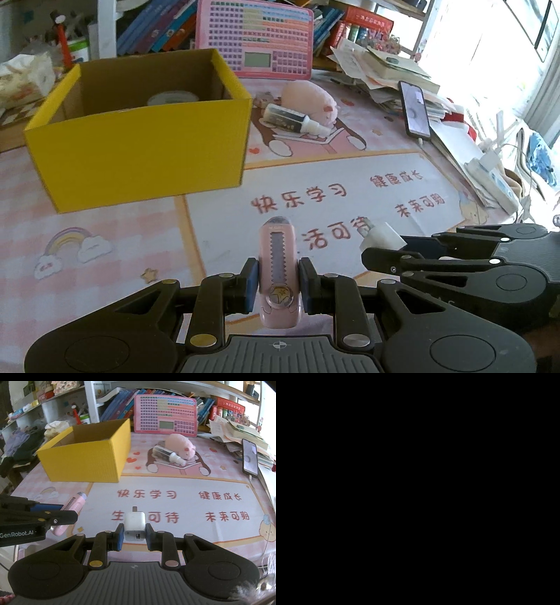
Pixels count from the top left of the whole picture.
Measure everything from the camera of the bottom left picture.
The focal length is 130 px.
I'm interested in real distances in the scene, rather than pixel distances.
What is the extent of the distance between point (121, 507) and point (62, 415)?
99.8cm

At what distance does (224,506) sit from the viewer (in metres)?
0.25

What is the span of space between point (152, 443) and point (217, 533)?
0.41 m

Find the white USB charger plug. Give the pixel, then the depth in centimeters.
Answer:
(134, 525), 13.3 centimeters

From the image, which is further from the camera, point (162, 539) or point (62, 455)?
point (62, 455)

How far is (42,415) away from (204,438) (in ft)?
4.36

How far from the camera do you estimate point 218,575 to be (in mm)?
40

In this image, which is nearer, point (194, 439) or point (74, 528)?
point (74, 528)

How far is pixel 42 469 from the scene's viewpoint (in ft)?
1.41

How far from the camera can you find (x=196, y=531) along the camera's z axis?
220 mm

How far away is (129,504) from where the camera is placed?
0.28m

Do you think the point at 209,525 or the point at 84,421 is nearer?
the point at 209,525

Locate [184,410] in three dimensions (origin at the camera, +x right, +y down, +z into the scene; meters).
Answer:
(0.249, -0.417, 0.493)

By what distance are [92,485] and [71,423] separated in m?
0.54

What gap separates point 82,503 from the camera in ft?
0.58

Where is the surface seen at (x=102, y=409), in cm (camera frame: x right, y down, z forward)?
(-17.7, -50.7, 61.6)

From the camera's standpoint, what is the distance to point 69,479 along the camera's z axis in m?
0.34

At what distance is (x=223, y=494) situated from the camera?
276mm
